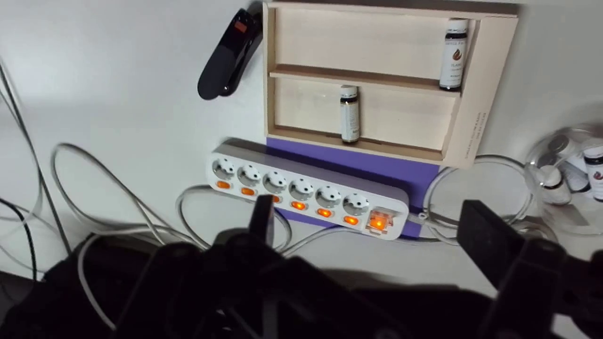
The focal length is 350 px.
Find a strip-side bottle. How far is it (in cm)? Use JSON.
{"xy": [350, 118], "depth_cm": 46.7}
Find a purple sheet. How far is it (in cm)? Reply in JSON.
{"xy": [391, 170], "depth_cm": 51.4}
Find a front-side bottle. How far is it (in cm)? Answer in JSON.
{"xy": [453, 56], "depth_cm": 39.9}
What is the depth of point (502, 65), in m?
0.39
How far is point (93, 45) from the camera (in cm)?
53.7
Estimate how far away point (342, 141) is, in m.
0.49
